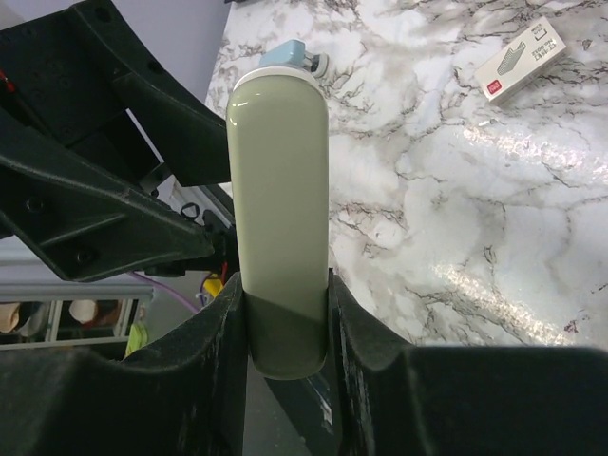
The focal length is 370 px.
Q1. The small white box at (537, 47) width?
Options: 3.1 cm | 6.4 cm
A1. 3.1 cm

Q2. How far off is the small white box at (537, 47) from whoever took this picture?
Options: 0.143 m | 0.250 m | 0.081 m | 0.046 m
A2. 0.250 m

